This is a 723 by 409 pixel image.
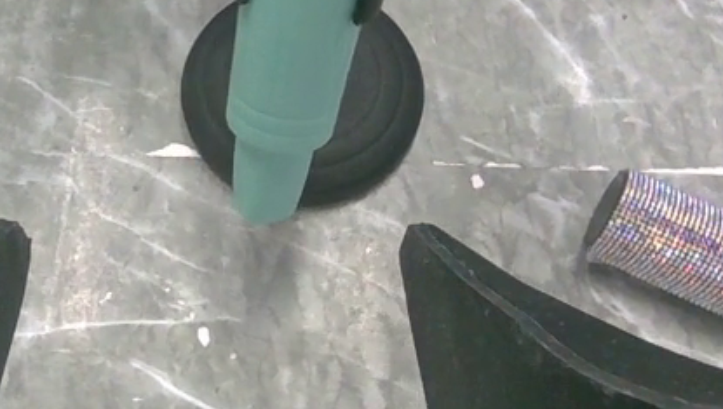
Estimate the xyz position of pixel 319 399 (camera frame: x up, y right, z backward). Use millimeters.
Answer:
(-81, -19, -322)

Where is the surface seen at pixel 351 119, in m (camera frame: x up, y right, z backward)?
(0.040, -0.006, -0.354)

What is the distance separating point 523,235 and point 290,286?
107 mm

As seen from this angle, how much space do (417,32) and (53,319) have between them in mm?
224

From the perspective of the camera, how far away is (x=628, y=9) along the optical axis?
1.324 feet

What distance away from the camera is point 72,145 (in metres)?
0.346

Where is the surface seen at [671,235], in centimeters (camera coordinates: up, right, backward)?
(-1.1, 12.0, -32.4)

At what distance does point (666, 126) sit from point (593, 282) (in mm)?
89

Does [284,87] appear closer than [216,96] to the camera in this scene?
Yes

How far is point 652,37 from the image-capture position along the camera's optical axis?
0.399 metres

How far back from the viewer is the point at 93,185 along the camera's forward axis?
341 mm

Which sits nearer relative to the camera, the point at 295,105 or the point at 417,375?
the point at 295,105

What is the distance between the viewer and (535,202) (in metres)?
0.362

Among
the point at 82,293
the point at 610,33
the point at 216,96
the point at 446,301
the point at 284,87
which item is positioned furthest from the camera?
the point at 610,33

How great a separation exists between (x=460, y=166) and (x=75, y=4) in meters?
0.212

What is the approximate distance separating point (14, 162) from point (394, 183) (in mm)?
180

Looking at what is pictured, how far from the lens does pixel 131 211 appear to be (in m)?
0.339

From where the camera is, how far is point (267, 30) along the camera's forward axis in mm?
191

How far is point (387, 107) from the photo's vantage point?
14.09 inches

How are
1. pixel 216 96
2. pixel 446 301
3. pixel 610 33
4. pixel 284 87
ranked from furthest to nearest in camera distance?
pixel 610 33 → pixel 216 96 → pixel 284 87 → pixel 446 301

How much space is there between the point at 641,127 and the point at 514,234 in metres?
0.084

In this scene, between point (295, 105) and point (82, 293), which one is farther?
point (82, 293)

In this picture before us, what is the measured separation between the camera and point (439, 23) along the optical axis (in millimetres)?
390
